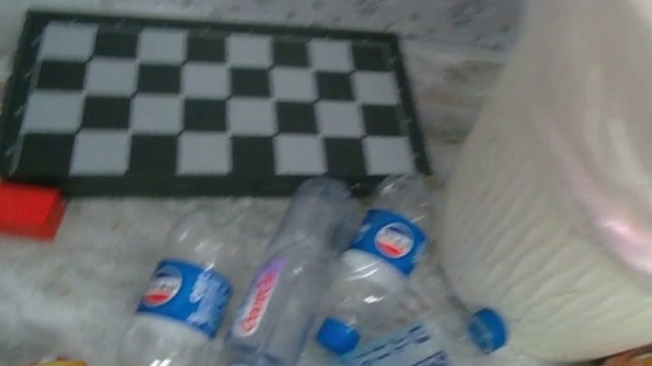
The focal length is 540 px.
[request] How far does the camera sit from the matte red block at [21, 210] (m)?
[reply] 0.398
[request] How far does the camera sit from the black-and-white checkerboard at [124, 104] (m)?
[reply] 0.453
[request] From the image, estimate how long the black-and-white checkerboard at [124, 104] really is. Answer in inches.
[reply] 13.8
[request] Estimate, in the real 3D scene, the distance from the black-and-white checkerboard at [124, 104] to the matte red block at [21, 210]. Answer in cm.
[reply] 11.6
